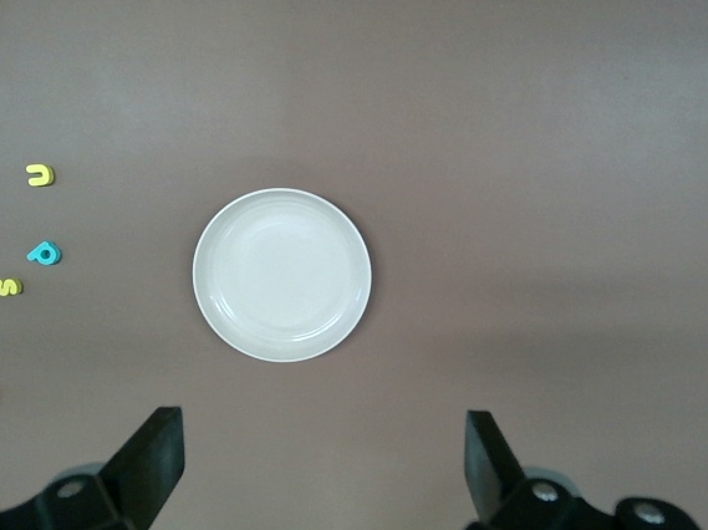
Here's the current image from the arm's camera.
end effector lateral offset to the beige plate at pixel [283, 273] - left 2.9 in
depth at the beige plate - 21.9 in
